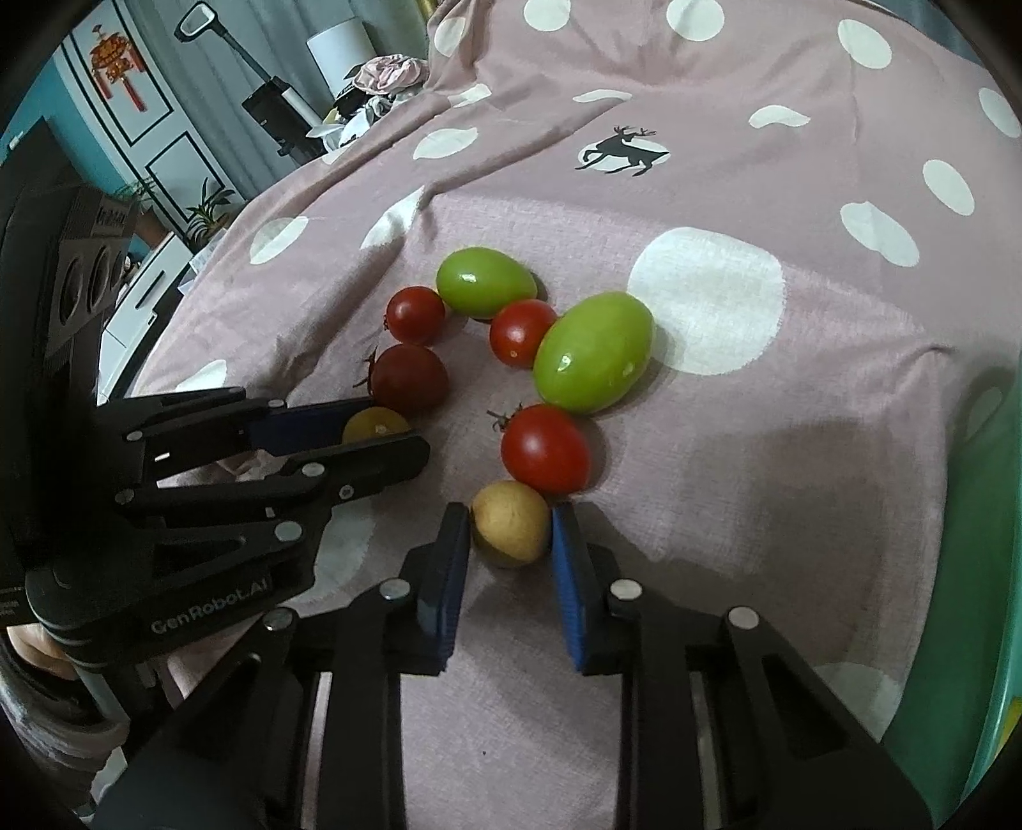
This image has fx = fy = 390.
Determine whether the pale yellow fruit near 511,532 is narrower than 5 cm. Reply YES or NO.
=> YES
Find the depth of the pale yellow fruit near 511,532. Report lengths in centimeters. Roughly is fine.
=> approx. 11 cm
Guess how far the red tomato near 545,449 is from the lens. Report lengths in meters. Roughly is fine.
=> approx. 0.12 m
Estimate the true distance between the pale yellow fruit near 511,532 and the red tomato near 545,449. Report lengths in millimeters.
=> approx. 27 mm
